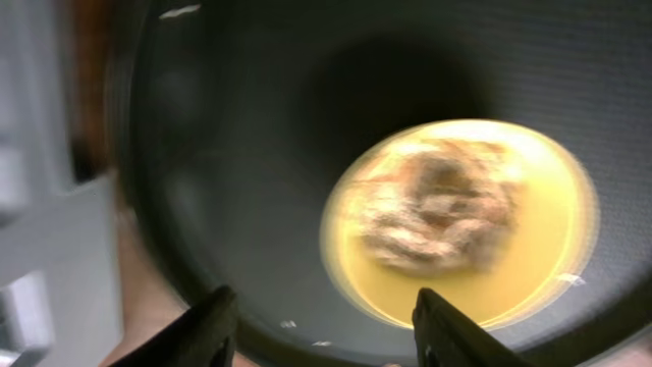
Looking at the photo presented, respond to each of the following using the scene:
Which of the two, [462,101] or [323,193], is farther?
[323,193]

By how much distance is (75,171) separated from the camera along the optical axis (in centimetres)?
19.1

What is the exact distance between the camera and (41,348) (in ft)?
0.61

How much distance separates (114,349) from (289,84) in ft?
0.84

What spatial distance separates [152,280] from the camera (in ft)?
0.79

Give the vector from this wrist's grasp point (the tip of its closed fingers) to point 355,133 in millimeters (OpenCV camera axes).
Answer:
(19, -64, 99)

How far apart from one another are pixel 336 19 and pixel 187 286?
0.664 feet

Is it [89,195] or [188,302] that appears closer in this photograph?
[89,195]

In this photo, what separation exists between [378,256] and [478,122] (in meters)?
0.10

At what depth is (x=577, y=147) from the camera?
0.613ft

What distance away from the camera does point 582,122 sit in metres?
0.18

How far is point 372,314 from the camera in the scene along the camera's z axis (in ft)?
0.79

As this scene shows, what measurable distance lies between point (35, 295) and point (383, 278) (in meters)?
0.19

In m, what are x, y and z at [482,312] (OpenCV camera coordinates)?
(0.091, 0.074, 0.188)

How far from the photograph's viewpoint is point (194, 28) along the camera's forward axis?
0.588 ft

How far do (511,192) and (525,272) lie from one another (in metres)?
0.05

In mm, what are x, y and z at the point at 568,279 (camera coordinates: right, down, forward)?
(164, 65, 218)

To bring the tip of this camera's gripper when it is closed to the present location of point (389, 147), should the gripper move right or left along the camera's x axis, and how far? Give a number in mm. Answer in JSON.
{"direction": "right", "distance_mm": 39}

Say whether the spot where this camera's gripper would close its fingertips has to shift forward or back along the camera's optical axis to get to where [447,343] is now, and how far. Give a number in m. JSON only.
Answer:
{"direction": "back", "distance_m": 0.025}

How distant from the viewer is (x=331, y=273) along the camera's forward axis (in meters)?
0.23

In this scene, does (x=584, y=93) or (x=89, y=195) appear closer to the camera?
(x=584, y=93)

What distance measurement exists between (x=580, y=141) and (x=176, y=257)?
0.865 feet

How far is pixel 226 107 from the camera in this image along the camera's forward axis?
0.638 feet

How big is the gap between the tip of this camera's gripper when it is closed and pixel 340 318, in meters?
0.16

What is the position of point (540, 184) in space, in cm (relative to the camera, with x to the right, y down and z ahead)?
(12.0, 0.1, 18.1)
